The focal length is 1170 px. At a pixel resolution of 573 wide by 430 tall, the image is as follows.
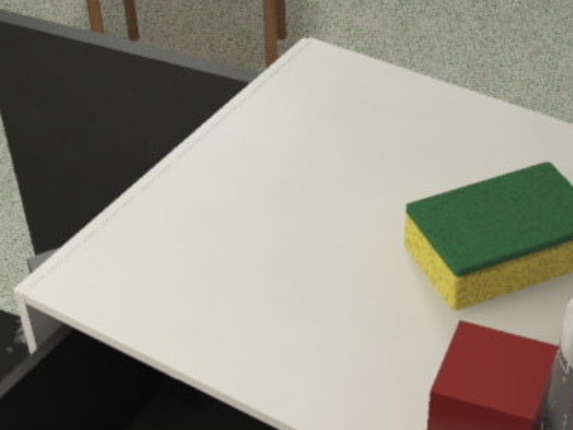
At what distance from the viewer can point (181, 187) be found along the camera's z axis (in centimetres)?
73.6

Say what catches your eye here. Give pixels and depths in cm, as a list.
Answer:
- block (489, 402): 53.5 cm

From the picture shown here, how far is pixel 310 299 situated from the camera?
65.8 centimetres

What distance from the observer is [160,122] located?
1.25 metres

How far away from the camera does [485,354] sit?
55.7cm

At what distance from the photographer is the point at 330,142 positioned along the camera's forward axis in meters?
0.77

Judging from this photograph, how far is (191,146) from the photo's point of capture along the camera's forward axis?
2.518ft

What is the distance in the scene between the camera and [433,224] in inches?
25.72
